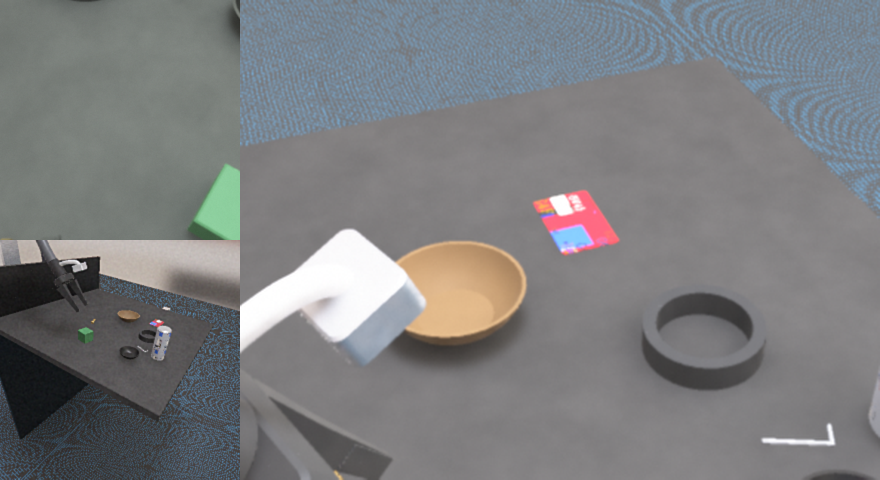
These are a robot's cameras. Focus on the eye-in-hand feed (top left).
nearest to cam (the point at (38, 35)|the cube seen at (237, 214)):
cube seen at (237, 214)
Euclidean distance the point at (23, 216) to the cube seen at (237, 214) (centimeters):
16.4
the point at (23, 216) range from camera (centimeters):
26.7
